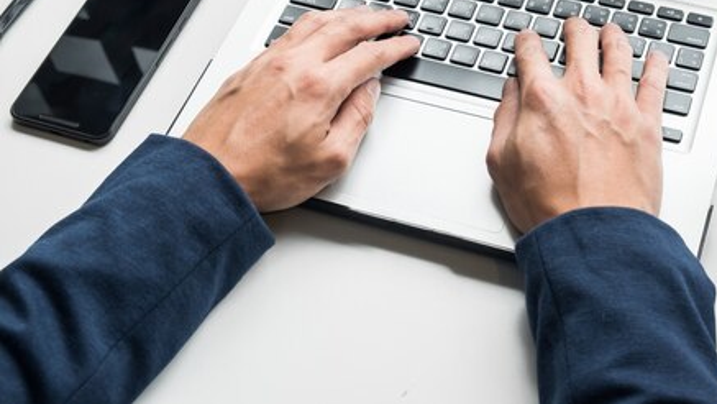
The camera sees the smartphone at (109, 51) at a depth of 1139 mm.
